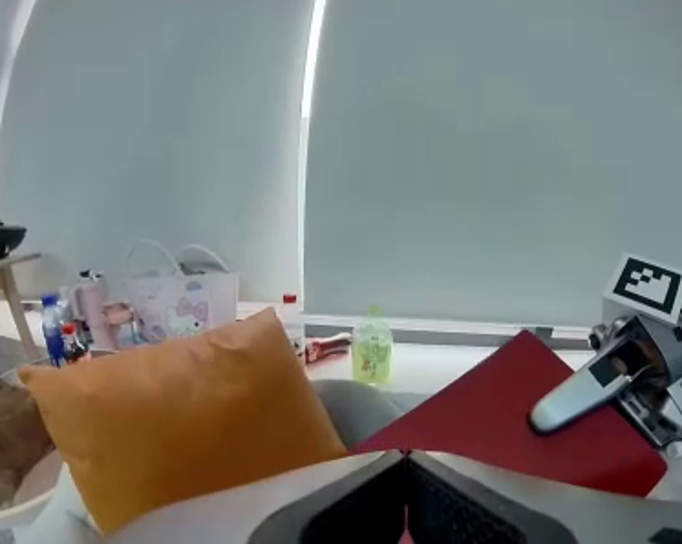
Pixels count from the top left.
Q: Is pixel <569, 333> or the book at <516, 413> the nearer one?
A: book at <516, 413>
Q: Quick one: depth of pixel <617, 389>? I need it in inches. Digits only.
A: 5
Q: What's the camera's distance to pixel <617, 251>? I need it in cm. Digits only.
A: 67
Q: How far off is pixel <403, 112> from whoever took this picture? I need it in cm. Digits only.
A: 71
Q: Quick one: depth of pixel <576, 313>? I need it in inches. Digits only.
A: 29
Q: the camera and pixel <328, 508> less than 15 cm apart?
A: yes
